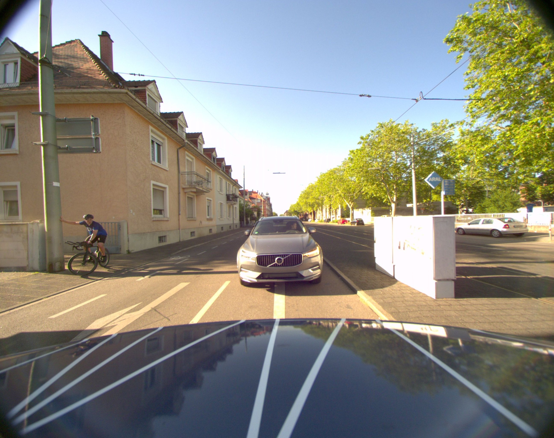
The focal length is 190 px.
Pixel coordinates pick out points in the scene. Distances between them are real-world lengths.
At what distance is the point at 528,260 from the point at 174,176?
1746 centimetres

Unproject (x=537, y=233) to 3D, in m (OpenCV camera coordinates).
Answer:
(19.53, 0.91, 14.64)

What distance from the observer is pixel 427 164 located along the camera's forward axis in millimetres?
25968

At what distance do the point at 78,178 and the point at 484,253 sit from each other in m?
18.0

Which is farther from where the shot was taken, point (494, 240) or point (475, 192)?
point (475, 192)

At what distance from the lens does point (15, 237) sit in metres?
5.78

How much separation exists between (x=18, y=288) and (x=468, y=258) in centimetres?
1348

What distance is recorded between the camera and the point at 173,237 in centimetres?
1308

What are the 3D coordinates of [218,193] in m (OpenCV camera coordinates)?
(-7.11, -3.28, 23.34)

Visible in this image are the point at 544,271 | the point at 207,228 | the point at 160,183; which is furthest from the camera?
the point at 207,228

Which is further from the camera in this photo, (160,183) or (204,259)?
(160,183)

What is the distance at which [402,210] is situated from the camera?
4348 centimetres

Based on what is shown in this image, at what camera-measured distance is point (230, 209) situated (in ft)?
95.5

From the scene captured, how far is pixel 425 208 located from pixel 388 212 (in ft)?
22.1

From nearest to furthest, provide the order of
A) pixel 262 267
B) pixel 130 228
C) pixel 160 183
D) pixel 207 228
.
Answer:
pixel 262 267
pixel 130 228
pixel 160 183
pixel 207 228

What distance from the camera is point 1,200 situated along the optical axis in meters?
9.42

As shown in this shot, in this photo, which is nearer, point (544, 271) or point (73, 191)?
point (544, 271)

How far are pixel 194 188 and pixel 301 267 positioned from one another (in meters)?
13.0

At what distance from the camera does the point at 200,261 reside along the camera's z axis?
27.2ft

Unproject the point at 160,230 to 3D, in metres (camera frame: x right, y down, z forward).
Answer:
(-7.13, 0.58, 11.82)

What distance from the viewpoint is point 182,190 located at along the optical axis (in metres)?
14.6

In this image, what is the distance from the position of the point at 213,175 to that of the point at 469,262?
69.6 ft

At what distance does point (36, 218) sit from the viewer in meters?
9.24
